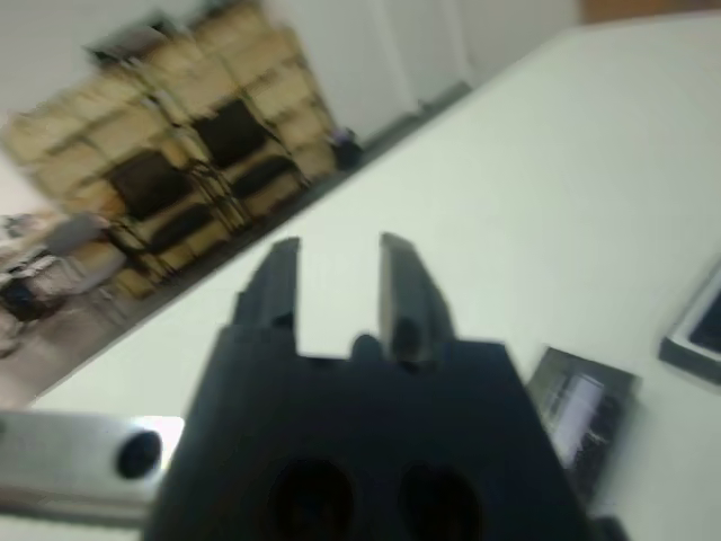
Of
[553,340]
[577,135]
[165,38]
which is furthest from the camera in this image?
[165,38]

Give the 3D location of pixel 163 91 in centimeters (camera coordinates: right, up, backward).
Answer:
(-127.9, 130.6, -239.8)

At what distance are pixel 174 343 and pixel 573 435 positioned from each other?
506mm

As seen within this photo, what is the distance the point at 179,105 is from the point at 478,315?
282.7 centimetres

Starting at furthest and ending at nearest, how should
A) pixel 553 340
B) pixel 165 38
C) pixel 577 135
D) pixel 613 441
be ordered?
pixel 165 38 → pixel 577 135 → pixel 553 340 → pixel 613 441

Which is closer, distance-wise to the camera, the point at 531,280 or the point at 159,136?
the point at 531,280

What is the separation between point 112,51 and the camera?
2.231m

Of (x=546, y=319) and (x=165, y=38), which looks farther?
(x=165, y=38)

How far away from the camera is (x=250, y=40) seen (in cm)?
252.1

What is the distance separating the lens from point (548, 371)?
0.214m

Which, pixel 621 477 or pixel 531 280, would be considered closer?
pixel 621 477

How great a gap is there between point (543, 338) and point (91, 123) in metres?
2.946

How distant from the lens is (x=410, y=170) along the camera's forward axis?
63.1 cm

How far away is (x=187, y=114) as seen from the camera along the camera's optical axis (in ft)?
8.190

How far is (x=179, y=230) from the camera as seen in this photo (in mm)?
2134

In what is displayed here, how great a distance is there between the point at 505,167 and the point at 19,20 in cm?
315.0

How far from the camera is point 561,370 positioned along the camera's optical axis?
0.692 feet

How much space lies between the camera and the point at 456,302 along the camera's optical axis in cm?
33.6

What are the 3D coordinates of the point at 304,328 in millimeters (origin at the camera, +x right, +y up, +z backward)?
(-45, -70, -414)

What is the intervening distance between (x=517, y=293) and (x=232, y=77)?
9.445 ft

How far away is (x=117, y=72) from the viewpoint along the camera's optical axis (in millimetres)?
2256

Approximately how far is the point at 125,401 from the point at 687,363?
0.582 m

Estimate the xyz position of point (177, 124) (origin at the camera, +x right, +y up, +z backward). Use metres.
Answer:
(-1.223, 1.107, -2.489)
